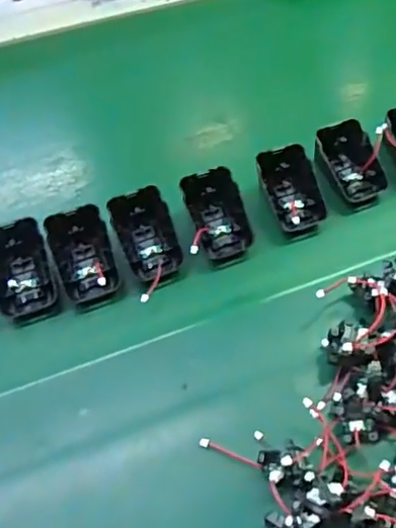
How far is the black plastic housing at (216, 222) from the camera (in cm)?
45.1
